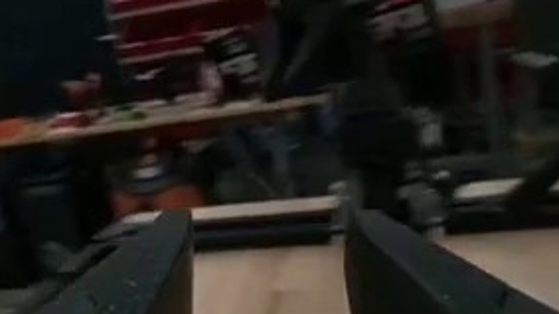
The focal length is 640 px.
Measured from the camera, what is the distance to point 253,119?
2.932m

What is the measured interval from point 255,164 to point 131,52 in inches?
47.80

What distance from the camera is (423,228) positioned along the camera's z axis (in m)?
0.744

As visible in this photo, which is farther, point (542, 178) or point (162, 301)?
point (542, 178)

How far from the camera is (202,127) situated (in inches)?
125.38

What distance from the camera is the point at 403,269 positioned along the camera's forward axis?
8.3 cm

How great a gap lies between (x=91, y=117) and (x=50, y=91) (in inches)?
52.36

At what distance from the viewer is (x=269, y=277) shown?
709 mm

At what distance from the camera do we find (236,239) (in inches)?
31.73

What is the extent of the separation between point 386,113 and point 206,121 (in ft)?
7.434

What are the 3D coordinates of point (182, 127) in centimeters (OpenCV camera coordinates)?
(-46.0, -14.0, 297.7)

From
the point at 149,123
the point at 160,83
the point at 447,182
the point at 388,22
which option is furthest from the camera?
the point at 160,83

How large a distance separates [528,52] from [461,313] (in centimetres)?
362.3

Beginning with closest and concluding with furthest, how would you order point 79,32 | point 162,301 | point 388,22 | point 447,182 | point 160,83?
point 162,301
point 388,22
point 447,182
point 160,83
point 79,32

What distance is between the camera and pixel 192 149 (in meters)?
3.164

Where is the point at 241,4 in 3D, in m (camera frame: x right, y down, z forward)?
(-0.237, -0.929, 3.871)

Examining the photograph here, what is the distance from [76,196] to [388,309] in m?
3.103

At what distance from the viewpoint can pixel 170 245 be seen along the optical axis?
8.7 cm

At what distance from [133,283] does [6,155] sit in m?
3.549

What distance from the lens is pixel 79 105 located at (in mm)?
3209

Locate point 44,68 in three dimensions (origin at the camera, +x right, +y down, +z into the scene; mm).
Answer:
(-1668, -628, 4376)

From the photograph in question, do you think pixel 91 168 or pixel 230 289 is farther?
pixel 91 168

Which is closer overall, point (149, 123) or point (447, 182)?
point (447, 182)
